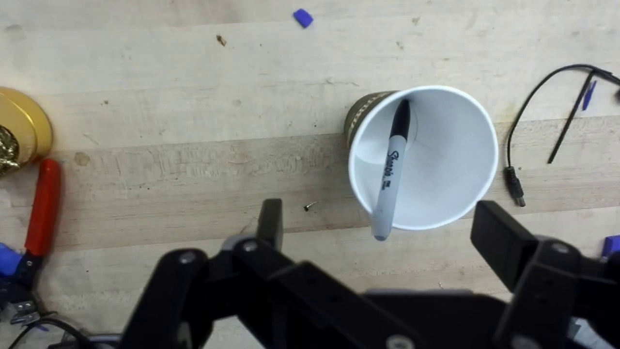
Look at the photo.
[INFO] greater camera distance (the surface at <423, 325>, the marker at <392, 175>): the marker at <392, 175>
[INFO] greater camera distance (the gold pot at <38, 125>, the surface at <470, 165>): the gold pot at <38, 125>
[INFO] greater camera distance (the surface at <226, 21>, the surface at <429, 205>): the surface at <226, 21>
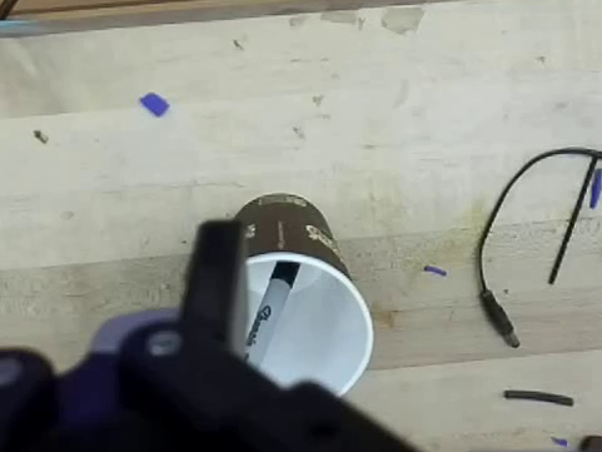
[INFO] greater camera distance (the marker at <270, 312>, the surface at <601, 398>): the surface at <601, 398>
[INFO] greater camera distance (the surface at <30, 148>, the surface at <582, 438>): the surface at <582, 438>
